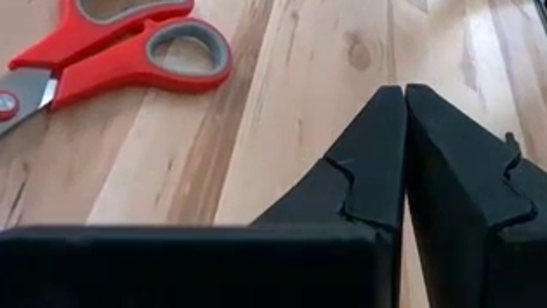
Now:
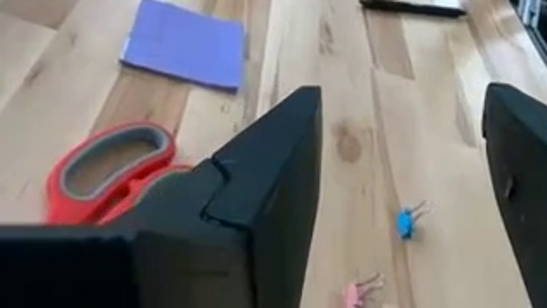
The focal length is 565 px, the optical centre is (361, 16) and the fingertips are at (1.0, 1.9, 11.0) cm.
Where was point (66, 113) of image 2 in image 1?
out of view
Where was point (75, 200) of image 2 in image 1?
[88, 21]
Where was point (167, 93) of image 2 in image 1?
out of view
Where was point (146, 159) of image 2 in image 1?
[164, 4]
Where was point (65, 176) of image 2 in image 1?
out of view
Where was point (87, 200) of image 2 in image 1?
[101, 25]
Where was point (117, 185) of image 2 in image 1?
[132, 19]
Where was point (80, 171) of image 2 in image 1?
out of view
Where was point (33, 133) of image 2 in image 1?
out of view
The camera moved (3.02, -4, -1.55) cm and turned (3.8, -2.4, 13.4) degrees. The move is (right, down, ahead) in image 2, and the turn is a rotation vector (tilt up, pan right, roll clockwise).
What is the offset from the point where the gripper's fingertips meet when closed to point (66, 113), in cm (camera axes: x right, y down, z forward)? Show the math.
Match in image 1: out of view, so can't triangulate
Depth ≈ 29.7 cm
Right of the camera = (x − centre x) × depth ÷ focal length = (66 − 361) × 29.7 ÷ 565 = -15.5 cm
Down from the camera = (y − centre y) × depth ÷ focal length = (113 − 16) × 29.7 ÷ 565 = 5.1 cm
From the fingertips = (right, down, depth) − fingertips = (-15.5, 5.1, 29.7) − (1.0, 1.9, 11.0) = (-16.5, 3.2, 18.7) cm
Between the fingers? no
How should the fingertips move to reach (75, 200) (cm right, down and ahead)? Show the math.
Match in image 1: (88, 21)
Lens distortion: small
With the camera's turn undone = (88, 21) rotated by (-3.8, 2.4, -13.4) degrees = (128, 117)
Disparity in y = 117 − 200 = -83 px
Pixels from centre = 117 − 16 = 101 px
Depth = (focal length × move down − pixels from centre × move ahead) ÷ disparity = (565 × (-4) − 101 × (-1.55)) ÷ (-83) = (-2260 − (-156.55)) ÷ (-83) = -2103.45 ÷ (-83) = 25.3 cm
Right of the camera ≈ -13.0 cm
Down from the camera ≈ 8.3 cm
From the fingertips = (right, down, depth) − fingertips = (-13.0, 8.3, 25.3) − (1.0, 1.9, 11.0) = (-14.0, 6.4, 14.3) cm
Between the fingers? no
